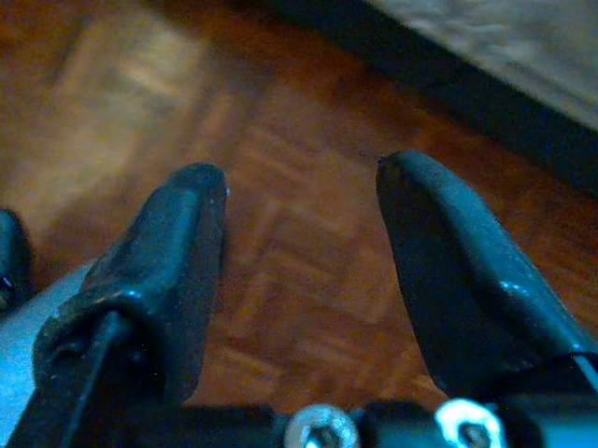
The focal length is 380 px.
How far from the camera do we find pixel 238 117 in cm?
63.9

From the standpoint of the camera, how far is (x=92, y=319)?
60 mm

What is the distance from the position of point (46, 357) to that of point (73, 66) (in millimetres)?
697

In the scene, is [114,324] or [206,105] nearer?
[114,324]

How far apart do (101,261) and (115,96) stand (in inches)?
25.89

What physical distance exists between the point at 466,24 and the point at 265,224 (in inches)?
16.93

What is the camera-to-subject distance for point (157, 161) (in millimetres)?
643

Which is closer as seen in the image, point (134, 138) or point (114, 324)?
point (114, 324)

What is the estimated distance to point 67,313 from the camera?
2.38 inches

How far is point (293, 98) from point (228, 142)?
0.13 metres

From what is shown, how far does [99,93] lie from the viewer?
622 mm

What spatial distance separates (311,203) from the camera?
67.2 centimetres

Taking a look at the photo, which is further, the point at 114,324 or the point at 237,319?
the point at 237,319

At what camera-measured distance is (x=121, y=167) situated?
643 millimetres

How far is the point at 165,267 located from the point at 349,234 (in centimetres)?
63.9

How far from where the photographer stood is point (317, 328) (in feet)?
2.34

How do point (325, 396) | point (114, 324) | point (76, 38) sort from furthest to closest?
point (325, 396) > point (76, 38) > point (114, 324)

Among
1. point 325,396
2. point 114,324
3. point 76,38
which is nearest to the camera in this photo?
point 114,324

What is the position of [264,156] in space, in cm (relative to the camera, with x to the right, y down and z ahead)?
(-5.2, -11.2, 65.4)

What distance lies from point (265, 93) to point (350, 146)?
17.1 cm

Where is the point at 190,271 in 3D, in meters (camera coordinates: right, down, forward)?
(-0.017, 0.008, 0.062)

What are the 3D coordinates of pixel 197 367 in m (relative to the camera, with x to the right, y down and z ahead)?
(-0.018, 0.028, 0.072)

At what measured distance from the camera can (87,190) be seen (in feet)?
2.12
